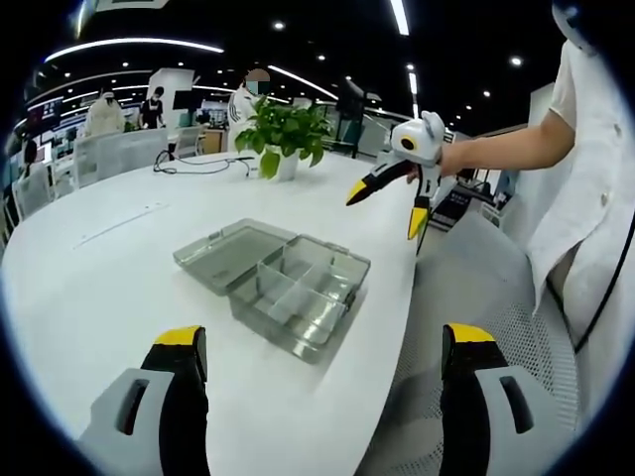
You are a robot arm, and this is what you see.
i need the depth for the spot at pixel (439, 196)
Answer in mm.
1024 millimeters
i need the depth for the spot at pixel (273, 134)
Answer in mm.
615 millimeters
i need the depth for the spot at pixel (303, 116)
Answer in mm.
614 millimeters
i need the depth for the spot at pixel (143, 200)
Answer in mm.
416 millimeters
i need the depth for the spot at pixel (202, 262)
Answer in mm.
246 millimeters
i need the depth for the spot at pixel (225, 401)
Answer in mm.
127 millimeters
